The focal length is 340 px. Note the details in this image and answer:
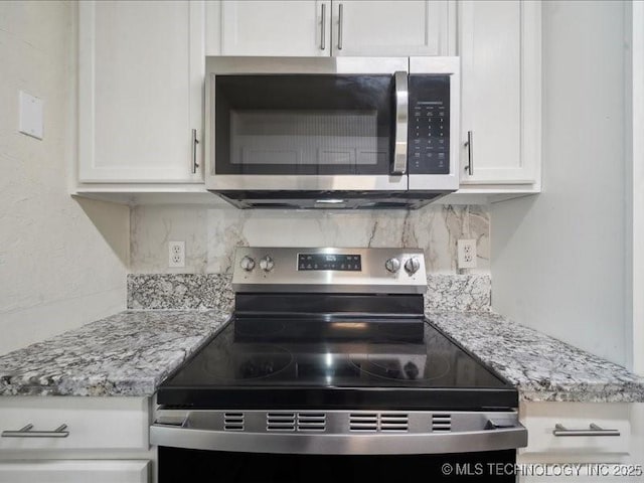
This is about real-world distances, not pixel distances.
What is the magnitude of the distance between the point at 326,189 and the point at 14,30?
38.3 inches

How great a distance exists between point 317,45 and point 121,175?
30.2 inches

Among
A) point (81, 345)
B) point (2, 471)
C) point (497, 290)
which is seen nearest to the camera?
point (2, 471)

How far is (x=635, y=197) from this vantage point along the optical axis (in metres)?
0.78

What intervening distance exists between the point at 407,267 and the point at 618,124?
75 centimetres

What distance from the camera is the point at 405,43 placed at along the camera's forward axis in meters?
1.08

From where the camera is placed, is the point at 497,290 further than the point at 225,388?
Yes

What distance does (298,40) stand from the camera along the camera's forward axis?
1.08 meters

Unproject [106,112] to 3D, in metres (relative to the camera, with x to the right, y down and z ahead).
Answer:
(-0.70, -0.42, 1.09)

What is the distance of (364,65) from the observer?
989 millimetres

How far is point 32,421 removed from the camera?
2.47 feet

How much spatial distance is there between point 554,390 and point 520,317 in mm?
535

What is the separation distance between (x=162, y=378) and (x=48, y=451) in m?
0.29

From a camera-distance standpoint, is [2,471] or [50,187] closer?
[2,471]

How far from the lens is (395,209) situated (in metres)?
1.41

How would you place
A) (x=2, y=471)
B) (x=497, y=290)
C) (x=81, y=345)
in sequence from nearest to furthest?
1. (x=2, y=471)
2. (x=81, y=345)
3. (x=497, y=290)

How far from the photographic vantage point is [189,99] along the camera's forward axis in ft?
3.58

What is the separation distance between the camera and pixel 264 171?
39.6 inches

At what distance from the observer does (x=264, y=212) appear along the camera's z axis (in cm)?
142

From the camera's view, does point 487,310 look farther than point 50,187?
Yes

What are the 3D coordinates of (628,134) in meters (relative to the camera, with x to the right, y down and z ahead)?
(0.73, -0.26, 0.80)

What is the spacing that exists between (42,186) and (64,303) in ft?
1.22

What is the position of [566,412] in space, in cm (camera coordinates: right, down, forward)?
(55, 39, 76)
